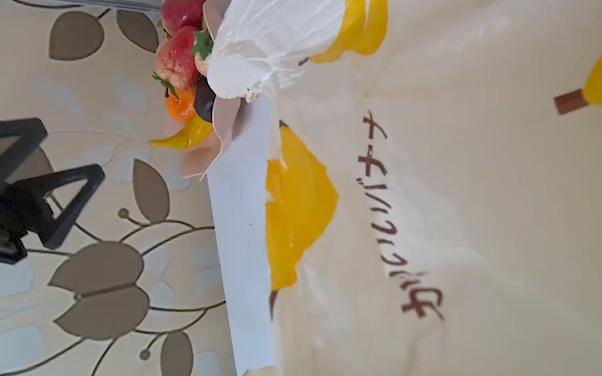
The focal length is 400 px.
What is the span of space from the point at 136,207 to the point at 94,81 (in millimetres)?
229

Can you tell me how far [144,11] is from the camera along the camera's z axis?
0.835 m

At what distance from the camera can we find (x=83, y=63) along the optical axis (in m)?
0.768

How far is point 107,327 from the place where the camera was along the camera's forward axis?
72.0cm

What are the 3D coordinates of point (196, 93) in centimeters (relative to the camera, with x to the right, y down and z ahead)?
(-13.7, -11.6, 55.4)

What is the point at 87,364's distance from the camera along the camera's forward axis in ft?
2.287

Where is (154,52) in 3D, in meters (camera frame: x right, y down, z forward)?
(-0.292, -0.251, 0.840)

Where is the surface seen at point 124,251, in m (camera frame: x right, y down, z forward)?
(-0.323, 0.110, 0.753)

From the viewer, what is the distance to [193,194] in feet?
2.738

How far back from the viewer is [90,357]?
701 mm

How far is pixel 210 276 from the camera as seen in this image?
826 mm

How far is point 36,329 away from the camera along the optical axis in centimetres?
66.9

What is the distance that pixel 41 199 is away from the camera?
337 mm
